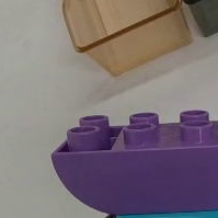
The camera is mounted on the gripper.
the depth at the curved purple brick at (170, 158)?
11.4 centimeters
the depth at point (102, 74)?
36.9 centimeters
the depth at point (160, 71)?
35.1 centimeters
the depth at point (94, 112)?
36.2 centimeters
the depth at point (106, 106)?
35.9 centimeters
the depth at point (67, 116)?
37.0 centimeters
